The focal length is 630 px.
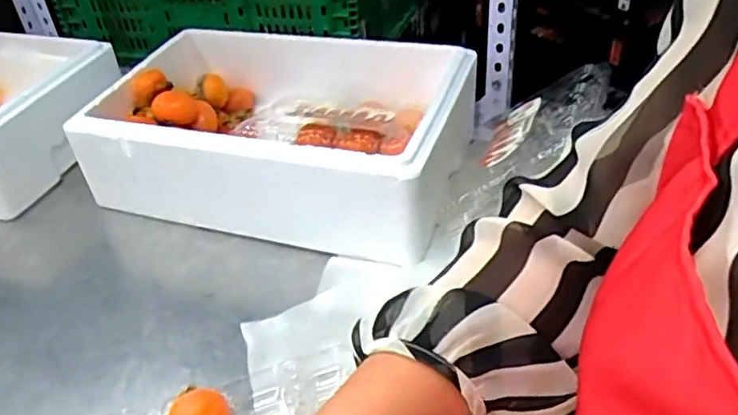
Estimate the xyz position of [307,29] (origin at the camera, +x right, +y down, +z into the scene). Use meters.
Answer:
(-0.105, -0.300, 1.050)

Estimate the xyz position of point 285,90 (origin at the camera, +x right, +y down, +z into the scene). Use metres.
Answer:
(-0.123, -0.172, 0.916)

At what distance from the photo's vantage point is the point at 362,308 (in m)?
0.65

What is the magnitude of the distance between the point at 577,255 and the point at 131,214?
61.2cm

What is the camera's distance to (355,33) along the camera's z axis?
1056mm

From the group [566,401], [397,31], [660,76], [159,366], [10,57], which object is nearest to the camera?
[660,76]

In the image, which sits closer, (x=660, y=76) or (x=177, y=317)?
(x=660, y=76)

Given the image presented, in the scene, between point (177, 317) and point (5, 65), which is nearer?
point (177, 317)

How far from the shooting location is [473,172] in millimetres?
827

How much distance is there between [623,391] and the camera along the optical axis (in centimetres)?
24.8

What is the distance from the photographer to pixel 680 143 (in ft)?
0.94

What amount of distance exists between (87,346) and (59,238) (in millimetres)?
216

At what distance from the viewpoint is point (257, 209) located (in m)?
0.73

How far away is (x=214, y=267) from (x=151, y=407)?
203mm

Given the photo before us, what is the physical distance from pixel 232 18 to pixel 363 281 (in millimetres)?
606

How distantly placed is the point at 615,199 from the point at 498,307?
0.08 m

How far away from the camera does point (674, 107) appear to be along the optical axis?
0.29 meters

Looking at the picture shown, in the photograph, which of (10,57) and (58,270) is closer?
(58,270)

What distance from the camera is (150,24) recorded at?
109.2 cm

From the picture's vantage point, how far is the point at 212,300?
0.69 metres

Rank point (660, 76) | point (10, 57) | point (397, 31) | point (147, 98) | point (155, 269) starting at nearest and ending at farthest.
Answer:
point (660, 76)
point (155, 269)
point (147, 98)
point (10, 57)
point (397, 31)

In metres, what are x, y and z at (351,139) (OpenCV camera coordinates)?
(-0.022, -0.080, 0.744)

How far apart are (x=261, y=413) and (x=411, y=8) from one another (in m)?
0.96
